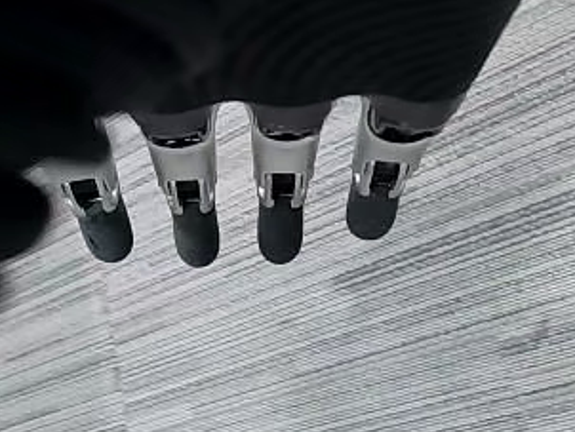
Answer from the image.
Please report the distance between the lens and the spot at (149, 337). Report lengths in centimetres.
81.2 centimetres
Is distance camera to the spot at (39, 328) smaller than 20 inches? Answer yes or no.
no
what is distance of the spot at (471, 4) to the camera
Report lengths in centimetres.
7.2 centimetres
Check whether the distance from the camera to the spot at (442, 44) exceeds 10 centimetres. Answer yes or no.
no
